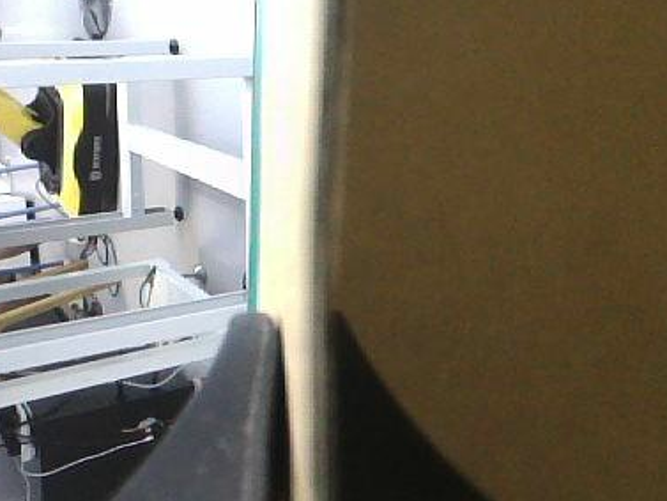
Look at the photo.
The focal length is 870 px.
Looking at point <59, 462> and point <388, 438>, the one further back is point <59, 462>.
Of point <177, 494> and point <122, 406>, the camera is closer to point <177, 494>.
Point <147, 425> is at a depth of 7.8 feet.
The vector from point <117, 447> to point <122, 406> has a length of 0.4 feet.
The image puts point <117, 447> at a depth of 7.7 feet.
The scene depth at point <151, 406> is 7.8 feet.
